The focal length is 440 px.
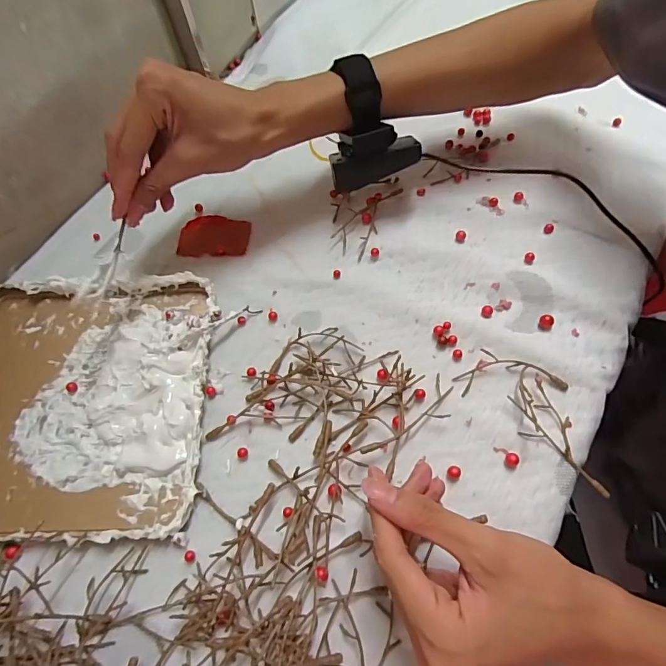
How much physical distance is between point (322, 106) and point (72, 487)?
313mm

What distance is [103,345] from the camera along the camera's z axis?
13.46 inches

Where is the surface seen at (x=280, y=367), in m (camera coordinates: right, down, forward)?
(-0.039, 0.025, 0.327)

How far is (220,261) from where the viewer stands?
0.373 meters

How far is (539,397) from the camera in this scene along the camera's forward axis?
30.6 cm

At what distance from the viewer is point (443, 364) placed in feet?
1.061

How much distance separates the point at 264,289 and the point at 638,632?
0.308 metres

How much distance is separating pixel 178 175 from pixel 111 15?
0.201 meters

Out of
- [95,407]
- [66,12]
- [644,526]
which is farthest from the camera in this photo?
[66,12]

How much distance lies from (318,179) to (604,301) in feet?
0.845

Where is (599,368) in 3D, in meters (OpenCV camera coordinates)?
(0.187, 0.025, 0.310)

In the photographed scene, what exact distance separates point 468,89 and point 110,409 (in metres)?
0.355

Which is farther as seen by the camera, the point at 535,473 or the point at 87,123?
the point at 87,123

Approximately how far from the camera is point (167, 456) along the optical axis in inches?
11.81

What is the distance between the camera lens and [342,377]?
1.034 ft

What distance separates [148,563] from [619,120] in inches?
20.92

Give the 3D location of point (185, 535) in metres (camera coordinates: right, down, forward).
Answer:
(-0.093, 0.127, 0.278)

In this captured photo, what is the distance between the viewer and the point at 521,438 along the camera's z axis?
0.294 metres

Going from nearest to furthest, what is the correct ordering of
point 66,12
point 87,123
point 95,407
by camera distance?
point 95,407
point 66,12
point 87,123

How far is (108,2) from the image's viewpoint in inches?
14.77

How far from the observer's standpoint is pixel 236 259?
0.373 metres

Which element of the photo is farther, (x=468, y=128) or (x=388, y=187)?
(x=468, y=128)

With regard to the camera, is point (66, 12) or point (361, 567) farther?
point (66, 12)
